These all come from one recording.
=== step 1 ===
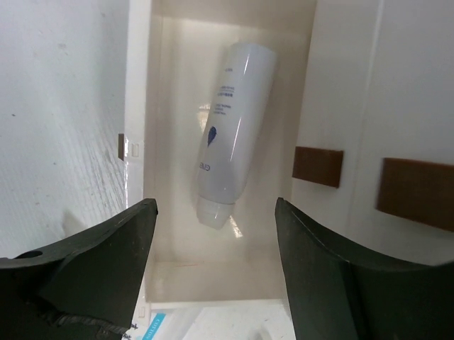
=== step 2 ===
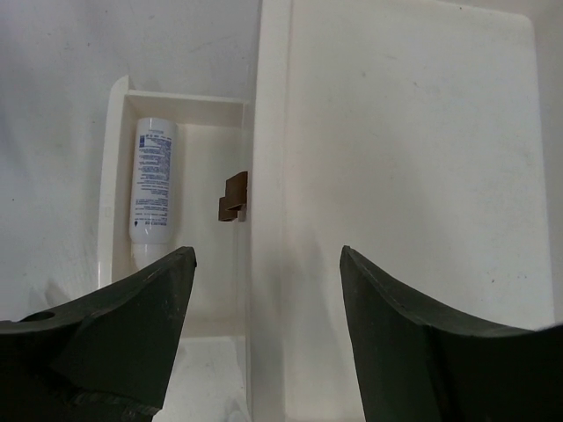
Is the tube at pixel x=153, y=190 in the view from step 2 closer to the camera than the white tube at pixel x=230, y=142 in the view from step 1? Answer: no
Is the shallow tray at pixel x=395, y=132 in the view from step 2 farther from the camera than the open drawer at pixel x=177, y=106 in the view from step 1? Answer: no
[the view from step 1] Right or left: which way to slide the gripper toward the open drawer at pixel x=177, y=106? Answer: left
